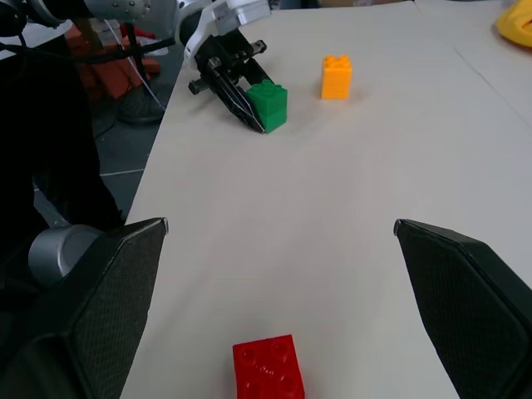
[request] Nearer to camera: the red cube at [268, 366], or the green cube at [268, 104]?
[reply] From the camera's viewpoint, the closer of the red cube at [268, 366] and the green cube at [268, 104] is the red cube.
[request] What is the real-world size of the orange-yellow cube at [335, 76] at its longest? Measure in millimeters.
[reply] Based on the photo, the length of the orange-yellow cube at [335, 76] is estimated at 46 mm.
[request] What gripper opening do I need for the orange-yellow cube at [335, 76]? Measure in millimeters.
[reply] The width of the orange-yellow cube at [335, 76] is 32 mm.
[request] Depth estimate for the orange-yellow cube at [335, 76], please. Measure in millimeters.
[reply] Judging by eye, the orange-yellow cube at [335, 76] is 358 mm from the camera.
